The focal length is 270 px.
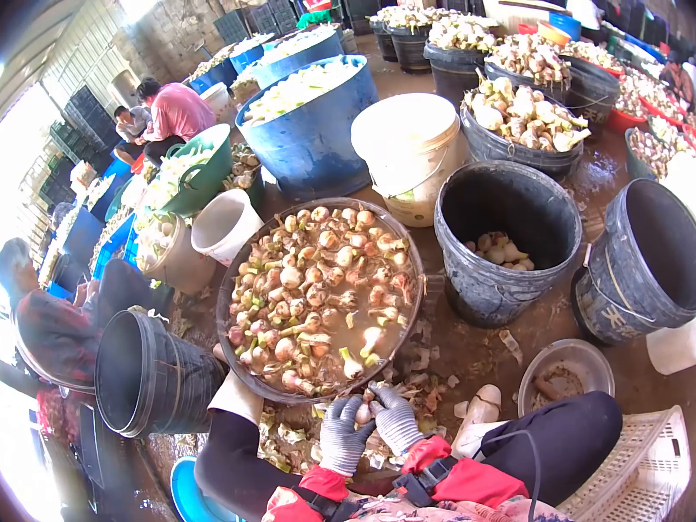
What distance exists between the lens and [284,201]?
125.3cm

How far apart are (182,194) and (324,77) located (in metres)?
0.75

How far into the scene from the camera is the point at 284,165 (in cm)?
93.7

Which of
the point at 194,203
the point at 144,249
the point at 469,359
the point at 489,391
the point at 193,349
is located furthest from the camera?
the point at 194,203

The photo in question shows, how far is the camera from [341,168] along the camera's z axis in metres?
0.94

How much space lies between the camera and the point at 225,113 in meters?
1.89

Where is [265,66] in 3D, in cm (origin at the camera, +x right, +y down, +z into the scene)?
(-48.4, -110.9, 119.1)

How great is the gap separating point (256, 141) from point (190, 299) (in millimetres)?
769

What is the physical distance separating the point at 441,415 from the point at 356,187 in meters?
0.86

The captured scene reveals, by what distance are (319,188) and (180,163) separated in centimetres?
70.0

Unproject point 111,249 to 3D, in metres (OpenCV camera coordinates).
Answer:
(-1.682, -0.096, 1.361)

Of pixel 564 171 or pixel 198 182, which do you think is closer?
pixel 564 171

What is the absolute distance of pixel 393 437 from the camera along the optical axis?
361mm

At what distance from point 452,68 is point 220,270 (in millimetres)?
1415

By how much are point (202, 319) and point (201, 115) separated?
146.1 cm

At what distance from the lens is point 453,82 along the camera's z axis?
3.359 ft

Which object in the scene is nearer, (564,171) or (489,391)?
(564,171)

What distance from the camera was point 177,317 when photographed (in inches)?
41.95

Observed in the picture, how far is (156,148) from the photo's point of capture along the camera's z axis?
1373mm

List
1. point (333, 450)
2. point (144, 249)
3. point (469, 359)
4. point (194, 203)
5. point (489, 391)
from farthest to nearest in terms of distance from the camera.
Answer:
point (194, 203) > point (144, 249) > point (469, 359) > point (489, 391) > point (333, 450)

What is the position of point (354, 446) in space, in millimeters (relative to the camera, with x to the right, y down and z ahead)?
(7, 311, 376)

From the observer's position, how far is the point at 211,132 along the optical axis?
46.02 inches

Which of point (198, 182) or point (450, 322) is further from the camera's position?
point (198, 182)
